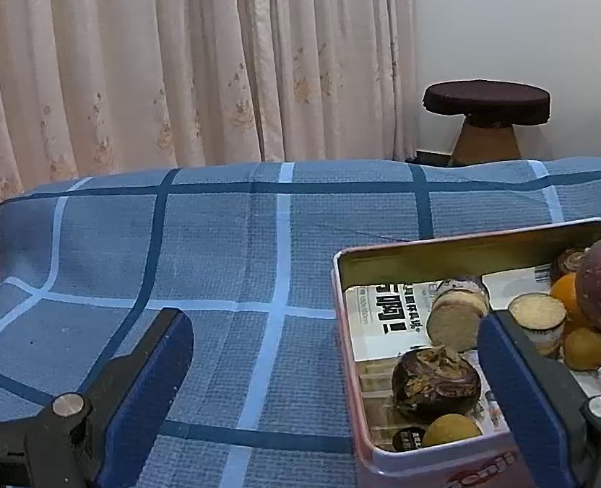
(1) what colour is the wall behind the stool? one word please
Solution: white
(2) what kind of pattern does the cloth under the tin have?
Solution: it has a plaid pattern of crossing light and dark stripes.
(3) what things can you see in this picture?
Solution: there's an open tin with fruit and vegetable pieces in it, a cloth-covered surface, a curtain, a stool and two gripper fingers.
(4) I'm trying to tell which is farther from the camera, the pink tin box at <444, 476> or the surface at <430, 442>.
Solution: surface at <430, 442>
